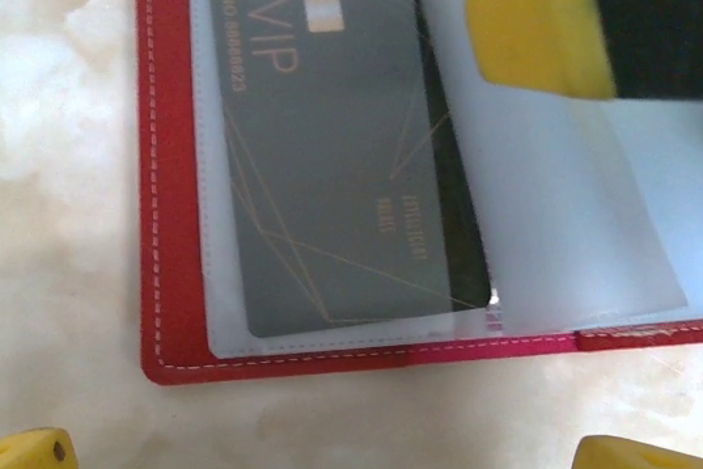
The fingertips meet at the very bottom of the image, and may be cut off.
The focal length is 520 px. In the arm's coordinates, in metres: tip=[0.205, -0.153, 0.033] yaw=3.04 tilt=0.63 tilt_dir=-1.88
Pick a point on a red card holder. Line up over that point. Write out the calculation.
Red card holder: at (172, 214)
Where the gripper would land: (308, 438)
Offset right in the picture ≈ -0.032 m
Offset up in the picture ≈ 0.049 m
Picture right, in the arm's axes = (cos(yaw), sin(yaw)) = (cos(3.04), sin(3.04)) = (-0.995, 0.101)
Picture up, in the arm's axes = (-sin(yaw), cos(yaw)) = (-0.101, -0.995)
Move = offset right · picture right + offset up · picture up = -0.032 · (-0.995, 0.101) + 0.049 · (-0.101, -0.995) = (0.027, -0.052) m
Target = tip + move = (0.205, -0.153) + (0.027, -0.052) = (0.232, -0.205) m
Length of the move = √(0.027² + (-0.052)²) = 0.059 m
Lined up to begin with (within 0.02 m)? 0.059 ≥ 0.02, so no
